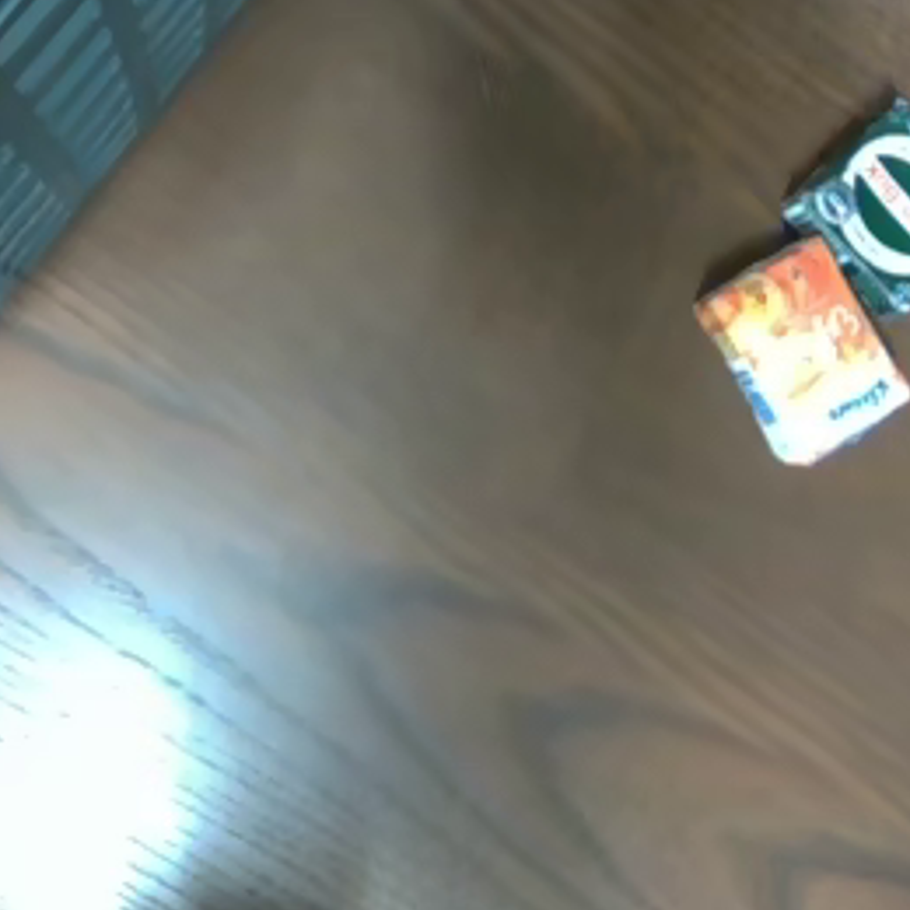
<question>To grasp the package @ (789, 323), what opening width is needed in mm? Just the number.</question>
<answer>54</answer>
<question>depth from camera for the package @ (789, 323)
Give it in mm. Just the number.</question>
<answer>428</answer>
